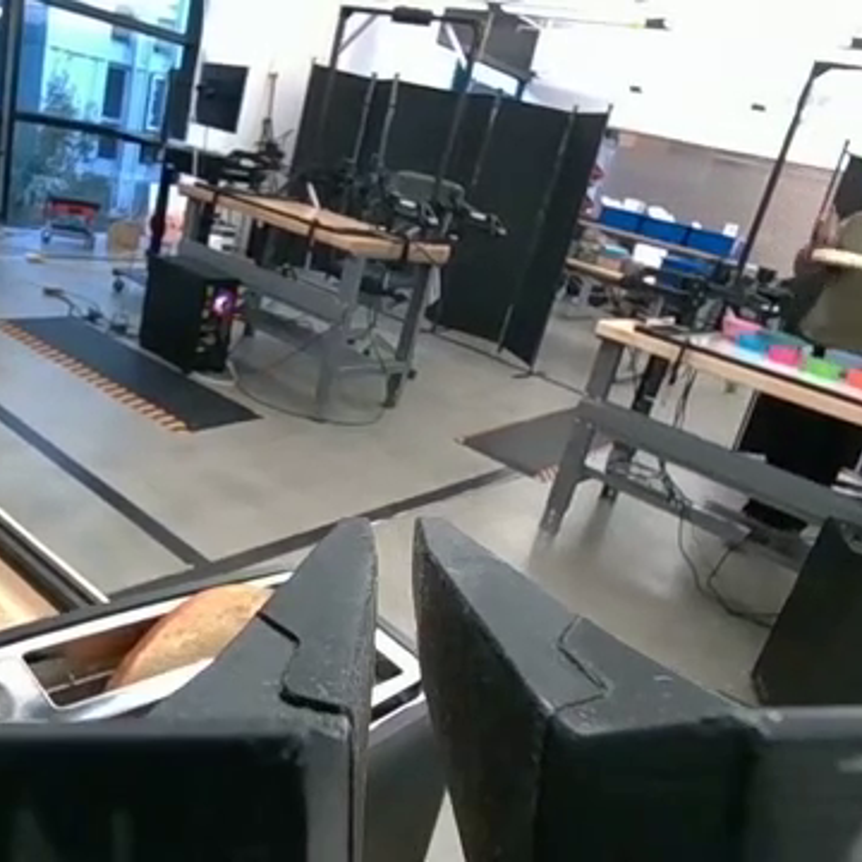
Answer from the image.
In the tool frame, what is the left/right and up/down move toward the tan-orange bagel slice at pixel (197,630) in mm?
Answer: Left: 64 millimetres; down: 128 millimetres
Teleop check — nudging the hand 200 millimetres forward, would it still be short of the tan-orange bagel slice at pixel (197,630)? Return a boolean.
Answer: False
